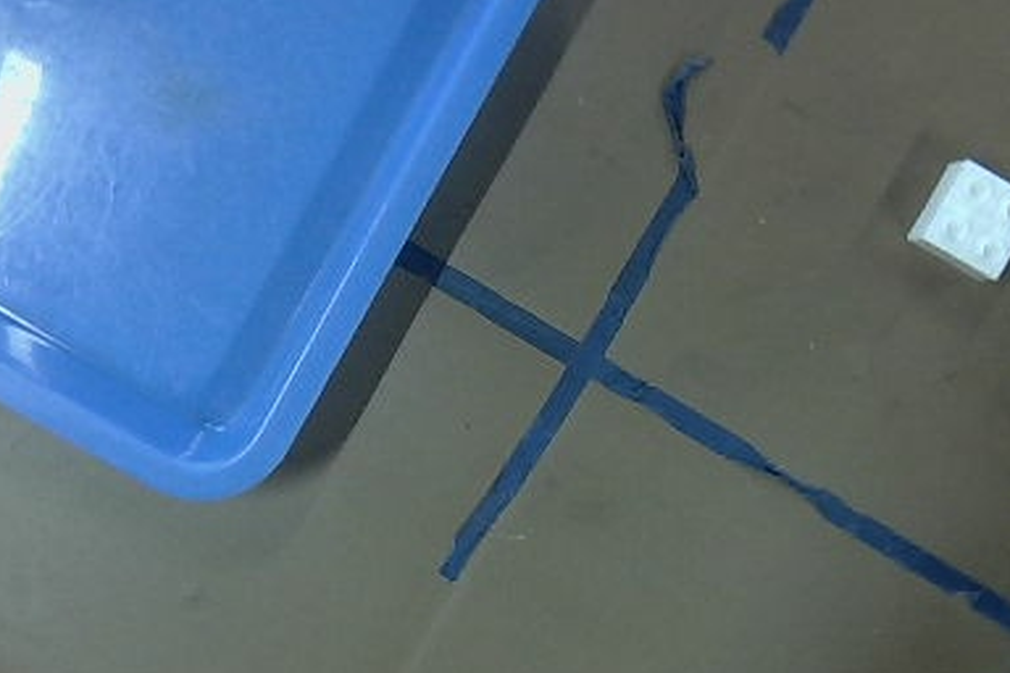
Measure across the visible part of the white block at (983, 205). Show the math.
Real size: about 3.4 cm
Opposite edges: (952, 260), (1000, 176)
Apparent size = sqrt((1000 - 952)^2 + (260 - 176)^2) = 97 px
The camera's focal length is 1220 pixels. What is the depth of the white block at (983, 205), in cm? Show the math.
Distance from the camera = focal length * real size / apparent size = 1220 * 3.4 / 97 = 42.8 cm
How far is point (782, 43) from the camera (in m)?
0.453
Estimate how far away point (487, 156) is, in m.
0.461
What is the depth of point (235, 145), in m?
0.462
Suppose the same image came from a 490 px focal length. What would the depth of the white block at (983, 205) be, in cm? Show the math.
Distance from the camera = focal length * real size / apparent size = 490 * 3.4 / 97 = 17.2 cm
